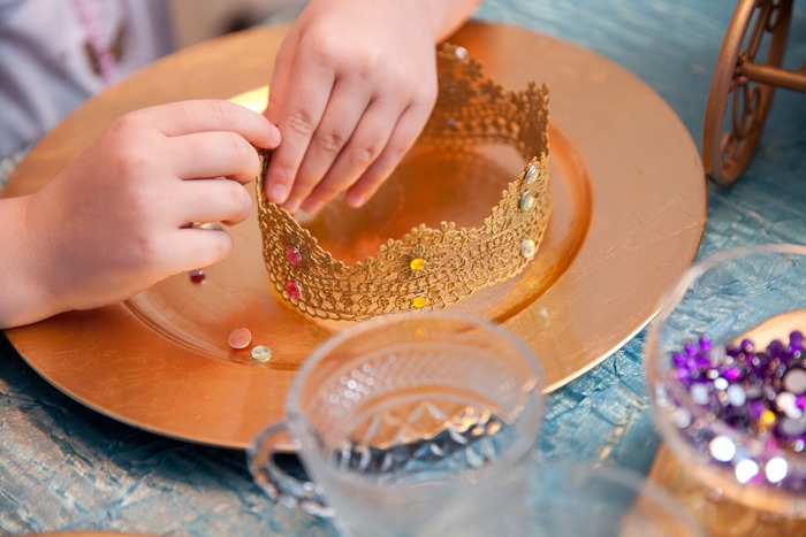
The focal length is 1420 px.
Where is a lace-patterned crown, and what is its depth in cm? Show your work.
Position in the image: (425, 245)
Endpoints: (305, 312), (547, 121)
Apparent size = √((547 − 305)² + (312 − 121)²) = 308 px
True size ≈ 13.6 cm
Distance = focal length × true size / apparent size = 1420 × 13.6 / 308 = 62.7 cm
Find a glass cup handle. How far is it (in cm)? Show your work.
Position in the image: (280, 476)
Endpoints: (258, 435), (322, 518)
Apparent size = √((322 − 258)² + (518 − 435)²) = 105 px
True size ≈ 3.8 cm
Distance = focal length × true size / apparent size = 1420 × 3.8 / 105 = 51.4 cm
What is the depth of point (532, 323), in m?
0.613
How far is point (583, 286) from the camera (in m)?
0.626
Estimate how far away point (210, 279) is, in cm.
67.1
